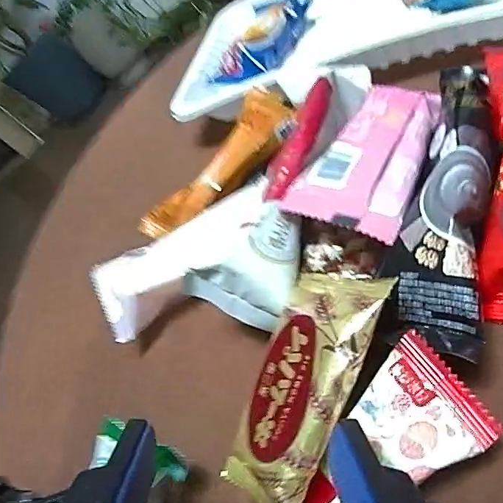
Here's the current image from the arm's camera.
Tell me the actual length of the gold packet at (304, 393). A rough figure will do.
Approximately 3 in
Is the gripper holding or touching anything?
The gripper's fingers are open around the lower end of a packet, but it isn't clear whether they are touching it.
What is the direct line distance between the pink packet at (370, 158) and the gold packet at (304, 393)? A rough figure will do.
Approximately 3 in
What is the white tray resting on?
The brown table
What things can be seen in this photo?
Various wrapped snack packets, a white plastic tray, a brown table, plants and pots in the background, and dark gripper fingers are in view.
